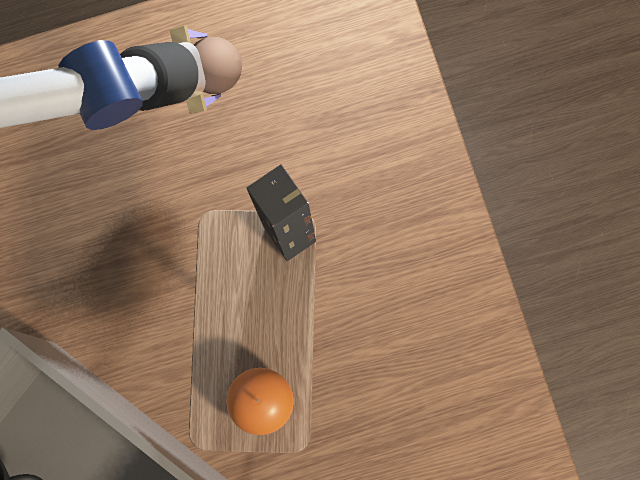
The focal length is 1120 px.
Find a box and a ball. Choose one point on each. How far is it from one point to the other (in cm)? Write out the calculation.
Box: pixel (283, 212), depth ≈ 99.0 cm
Ball: pixel (219, 64), depth ≈ 128.5 cm
Gap in the image plane ≈ 19.5 cm
Depth gap = 128.5 - 99.0 = 29.5 cm
Total distance = sqrt(gap in the image plane^2 + depth gap^2) = sqrt(19.5^2 + 29.5^2) = 35.4 cm
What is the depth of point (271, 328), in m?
1.178
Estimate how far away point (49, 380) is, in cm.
143.9
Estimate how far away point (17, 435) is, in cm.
142.8
